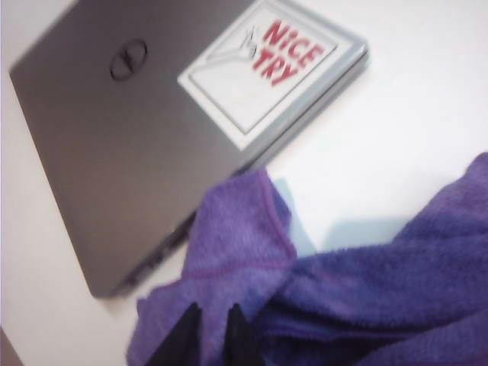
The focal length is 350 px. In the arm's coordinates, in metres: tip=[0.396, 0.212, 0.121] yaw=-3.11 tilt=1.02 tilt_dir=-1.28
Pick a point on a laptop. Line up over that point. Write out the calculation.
Laptop: at (153, 99)
Spot straight below the gripper: (288, 324)
Offset right in the image ≈ -0.104 m
Offset up in the image ≈ 0.156 m
Image right, in the arm's axes = (cos(yaw), sin(yaw)) = (cos(-3.11), sin(-3.11)) = (-1.000, -0.032)
Image up, in the arm's axes = (-sin(yaw), cos(yaw)) = (0.032, -1.000)
Move = offset right × image right + offset up × image up = -0.104 × (-1.000, -0.032) + 0.156 × (0.032, -1.000) = (0.109, -0.153) m
Target = tip + move = (0.396, 0.212) + (0.109, -0.153) = (0.505, 0.059) m
Length of the move = √(0.109² + (-0.153)²) = 0.188 m
Lined up already (within 0.02 m)? 0.188 ≥ 0.02, so no
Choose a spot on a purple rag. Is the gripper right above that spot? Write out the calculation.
Purple rag: at (404, 301)
Spot straight below the gripper: (288, 324)
Offset right in the image ≈ 0.048 m
Offset up in the image ≈ 0.009 m
Image right, in the arm's axes = (cos(yaw), sin(yaw)) = (cos(-3.11), sin(-3.11)) = (-1.000, -0.032)
Image up, in the arm's axes = (-sin(yaw), cos(yaw)) = (0.032, -1.000)
Move = offset right × image right + offset up × image up = 0.048 × (-1.000, -0.032) + 0.009 × (0.032, -1.000) = (-0.048, -0.011) m
Target = tip + move = (0.396, 0.212) + (-0.048, -0.011) = (0.348, 0.201) m
Length of the move = √((-0.048)² + (-0.011)²) = 0.049 m
Lined up (within 0.02 m)? 0.049 ≥ 0.02, so no
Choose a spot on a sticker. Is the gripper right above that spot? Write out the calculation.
Sticker: at (242, 80)
Spot straight below the gripper: (288, 324)
Offset right in the image ≈ -0.029 m
Offset up in the image ≈ 0.149 m
Image right, in the arm's axes = (cos(yaw), sin(yaw)) = (cos(-3.11), sin(-3.11)) = (-1.000, -0.032)
Image up, in the arm's axes = (-sin(yaw), cos(yaw)) = (0.032, -1.000)
Move = offset right × image right + offset up × image up = -0.029 × (-1.000, -0.032) + 0.149 × (0.032, -1.000) = (0.034, -0.148) m
Target = tip + move = (0.396, 0.212) + (0.034, -0.148) = (0.430, 0.064) m
Length of the move = √(0.034² + (-0.148)²) = 0.152 m
Lined up (within 0.02 m)? 0.152 ≥ 0.02, so no
